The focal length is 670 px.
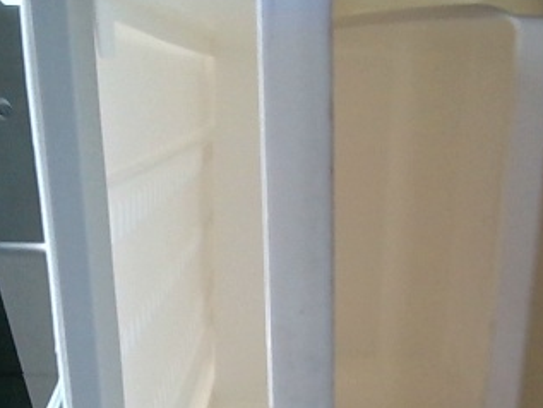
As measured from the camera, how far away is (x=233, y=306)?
18.92 inches

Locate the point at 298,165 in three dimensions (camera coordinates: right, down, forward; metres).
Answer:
(0.005, -0.006, 0.117)

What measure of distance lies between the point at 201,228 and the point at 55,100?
0.773ft

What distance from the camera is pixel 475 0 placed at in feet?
0.617

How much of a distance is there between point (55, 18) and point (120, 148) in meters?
0.049

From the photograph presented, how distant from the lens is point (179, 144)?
0.340 m

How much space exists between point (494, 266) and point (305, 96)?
0.380 feet

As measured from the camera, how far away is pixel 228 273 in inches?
18.84

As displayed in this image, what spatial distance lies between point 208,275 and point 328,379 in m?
0.336

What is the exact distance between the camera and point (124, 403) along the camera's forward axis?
0.703 feet

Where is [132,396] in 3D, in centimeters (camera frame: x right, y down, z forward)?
(-4.8, 6.7, 23.1)

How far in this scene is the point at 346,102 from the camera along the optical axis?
1.202 ft

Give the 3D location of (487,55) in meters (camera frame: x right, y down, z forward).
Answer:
(0.067, -0.046, 0.207)

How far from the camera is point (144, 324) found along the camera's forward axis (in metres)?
0.258

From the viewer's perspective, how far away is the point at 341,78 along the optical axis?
1.181 ft

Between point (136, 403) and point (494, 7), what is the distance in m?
0.175

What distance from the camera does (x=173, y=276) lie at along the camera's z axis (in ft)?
1.067
